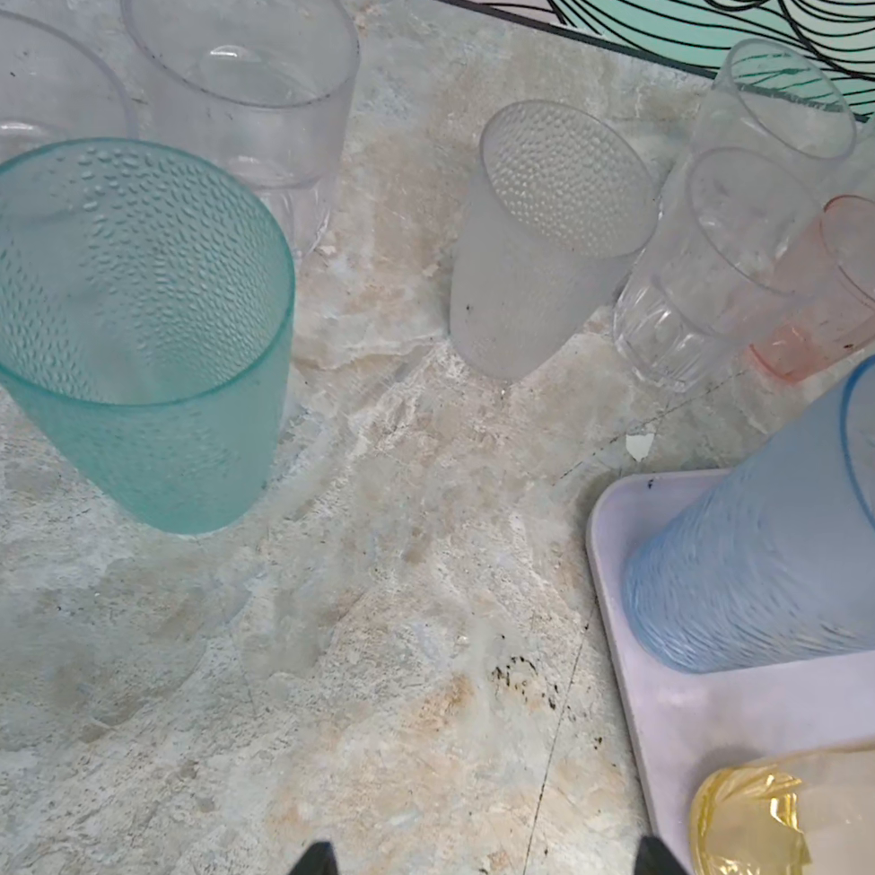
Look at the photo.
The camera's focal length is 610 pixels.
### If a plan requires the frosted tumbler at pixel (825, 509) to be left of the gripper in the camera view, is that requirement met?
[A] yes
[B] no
B

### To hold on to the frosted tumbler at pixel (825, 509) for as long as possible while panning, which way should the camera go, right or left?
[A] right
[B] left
A

